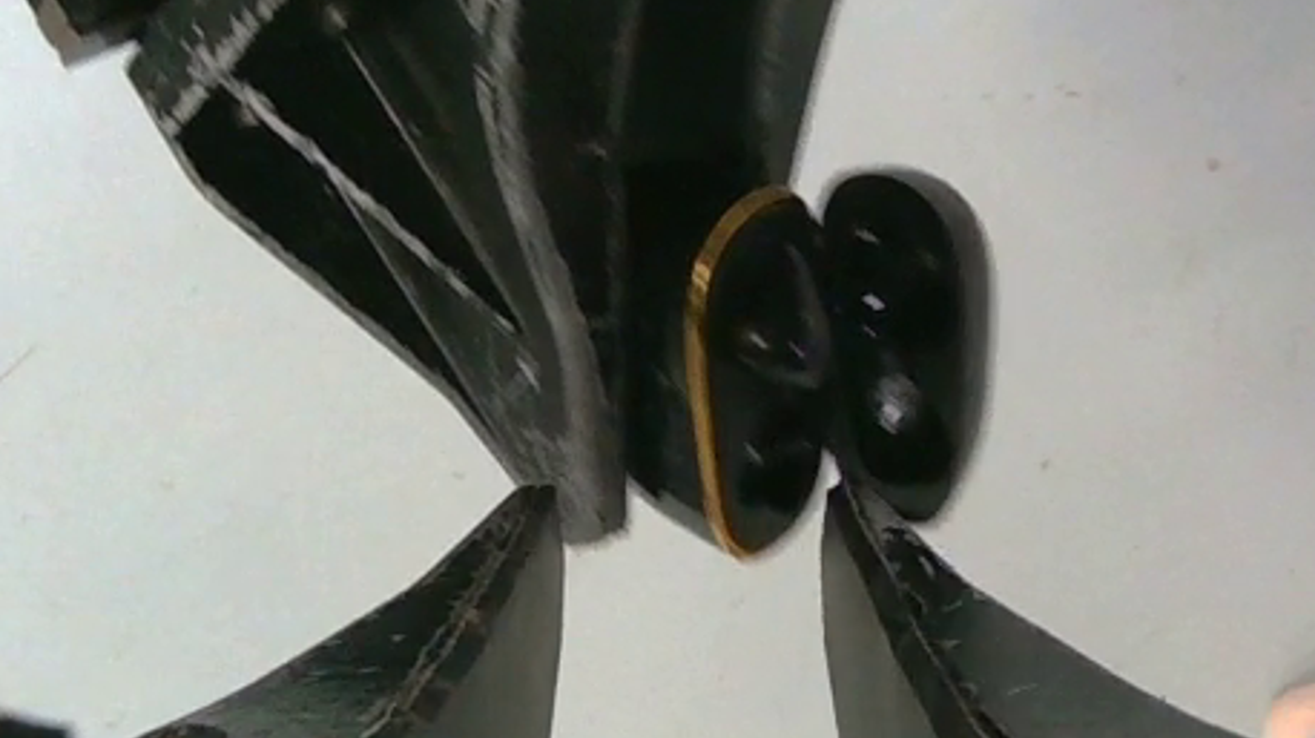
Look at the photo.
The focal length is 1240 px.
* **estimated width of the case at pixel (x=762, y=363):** 2.4 cm.
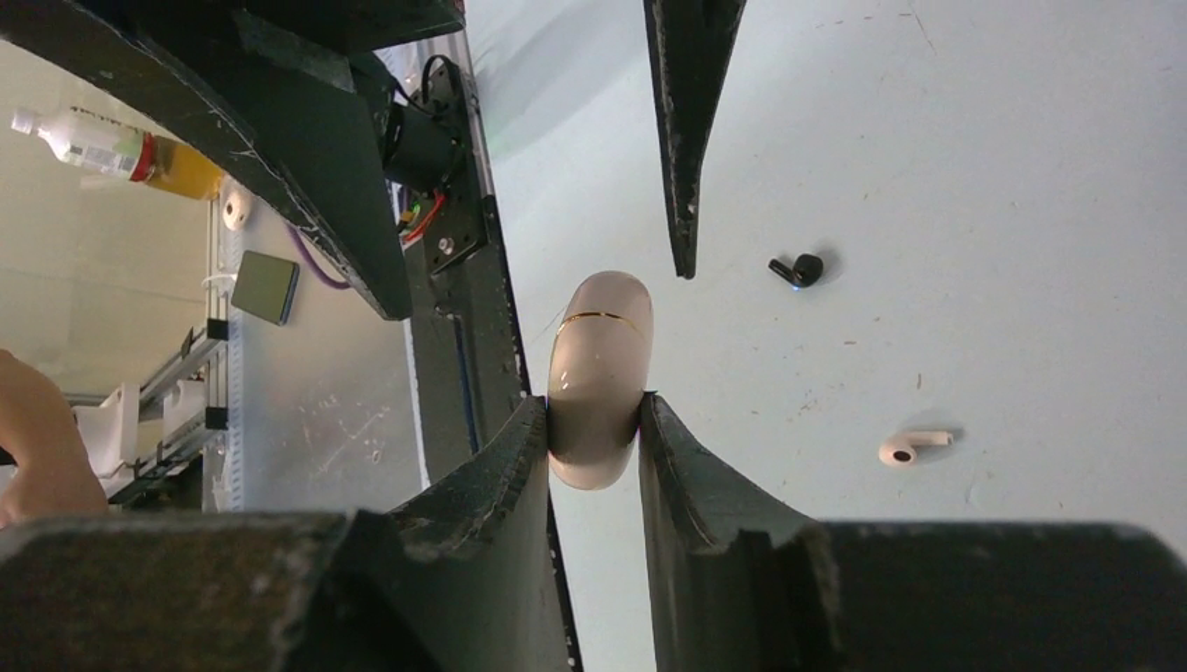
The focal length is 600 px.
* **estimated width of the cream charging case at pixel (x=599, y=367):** 2.2 cm.
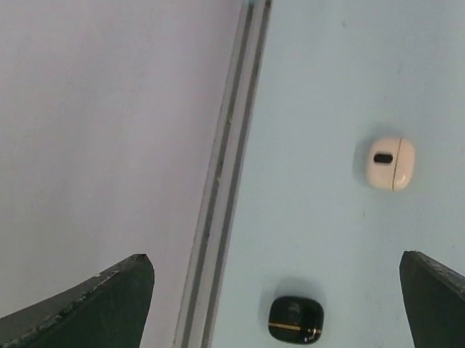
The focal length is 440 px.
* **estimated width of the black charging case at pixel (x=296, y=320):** 5.2 cm.
